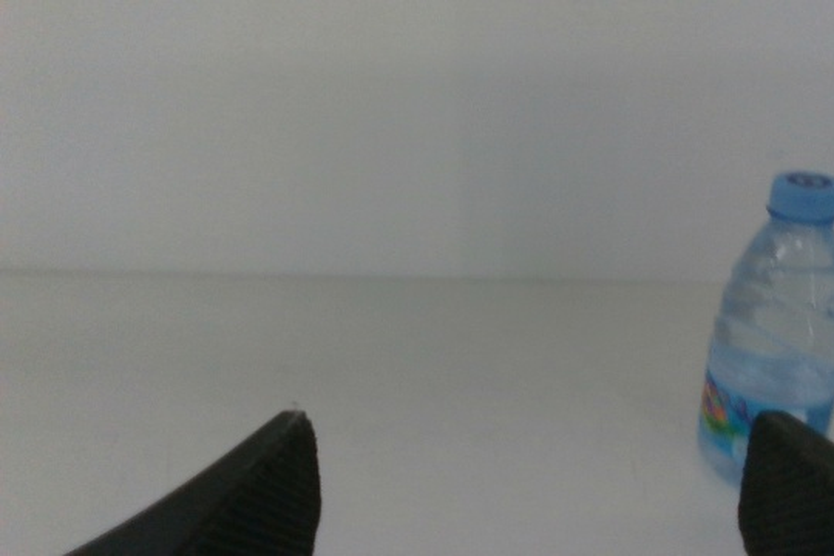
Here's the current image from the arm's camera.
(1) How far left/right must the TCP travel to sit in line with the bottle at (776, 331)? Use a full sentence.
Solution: The left-right offset of the bottle at (776, 331) with respect to the end effector is 12.7 cm to the right.
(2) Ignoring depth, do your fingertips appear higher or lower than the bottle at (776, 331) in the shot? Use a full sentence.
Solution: In the shot, the fingertips appear lower than the bottle at (776, 331).
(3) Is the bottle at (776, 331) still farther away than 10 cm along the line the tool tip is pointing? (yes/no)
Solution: yes
